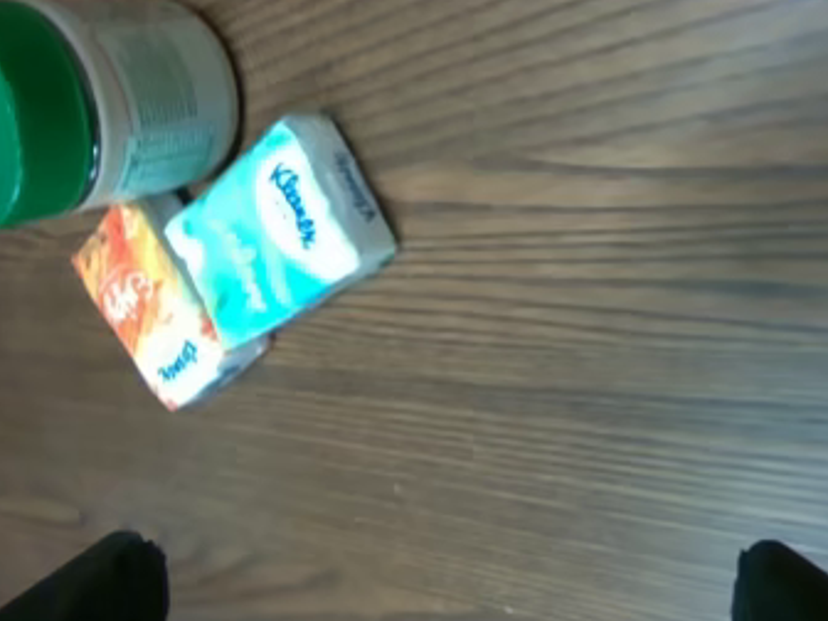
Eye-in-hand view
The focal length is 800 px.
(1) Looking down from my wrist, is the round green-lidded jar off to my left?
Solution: Yes
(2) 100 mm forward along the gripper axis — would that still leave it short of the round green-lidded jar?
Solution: Yes
